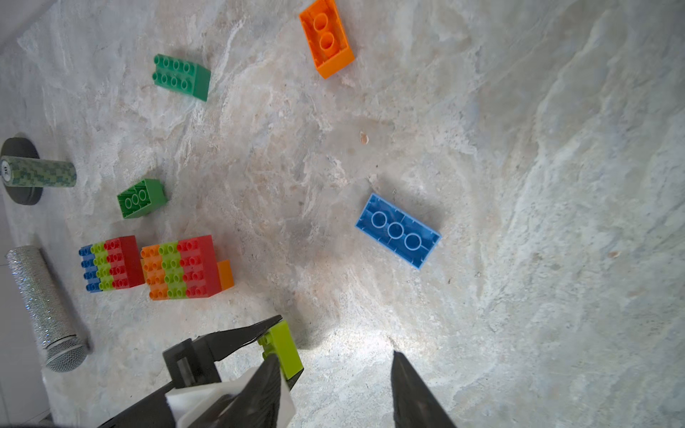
**Question:** If you read the image row by row starting at the bottom edge, which of the lighter green brick at (141, 198) or the dark green brick at (181, 76) comes up first?
**Answer:** The lighter green brick

**Question:** Does the left half of the photo contain less or more of the dark green brick at (181, 76) than the right half?
**Answer:** More

**Question:** Which side of the orange brick at (326, 38) is the inner side, facing the lighter green brick at (141, 198), in the image, right or left?
**Answer:** Left

**Question:** Which sits closer to the frame's left border: the dark green brick at (181, 76) or the orange brick at (326, 38)?
**Answer:** The dark green brick

**Question:** If a background remover erased everything farther away than the nearer of the lighter green brick at (141, 198) and the blue plastic brick at (399, 230), would the lighter green brick at (141, 198) be erased?
**Answer:** Yes

**Question:** In a top-to-bottom list of what's in the photo, would the orange brick at (326, 38) be placed ahead of the lighter green brick at (141, 198)?
**Answer:** Yes

